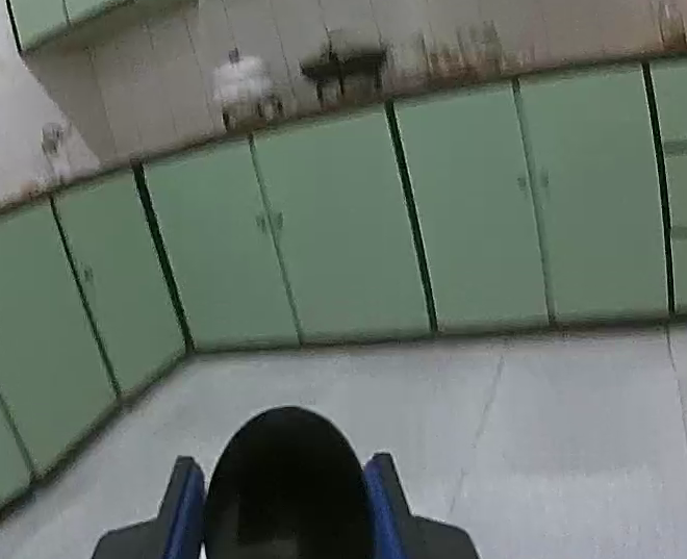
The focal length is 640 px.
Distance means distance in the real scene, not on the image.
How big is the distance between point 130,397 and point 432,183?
1184 millimetres

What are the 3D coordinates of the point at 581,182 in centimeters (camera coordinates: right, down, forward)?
(65.0, -26.7, 164.4)

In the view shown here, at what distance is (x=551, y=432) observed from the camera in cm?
136.9

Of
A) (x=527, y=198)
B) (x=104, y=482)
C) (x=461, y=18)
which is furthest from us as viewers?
(x=461, y=18)

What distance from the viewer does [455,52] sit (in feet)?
5.96

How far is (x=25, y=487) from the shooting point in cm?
152.9

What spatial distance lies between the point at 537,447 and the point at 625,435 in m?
0.20

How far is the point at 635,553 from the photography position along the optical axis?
0.95 metres

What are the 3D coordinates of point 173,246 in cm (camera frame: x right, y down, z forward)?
(-60.1, -12.2, 220.9)

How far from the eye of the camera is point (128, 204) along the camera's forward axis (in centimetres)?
210.2

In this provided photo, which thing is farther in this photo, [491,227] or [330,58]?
[330,58]

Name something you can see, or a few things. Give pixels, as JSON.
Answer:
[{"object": "glossy black spoon", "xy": [287, 533]}]

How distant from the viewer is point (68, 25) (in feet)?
7.05

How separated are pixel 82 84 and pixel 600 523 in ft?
8.62

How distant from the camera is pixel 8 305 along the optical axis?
156.1cm

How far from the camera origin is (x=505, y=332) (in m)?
1.91

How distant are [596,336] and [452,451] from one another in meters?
0.65
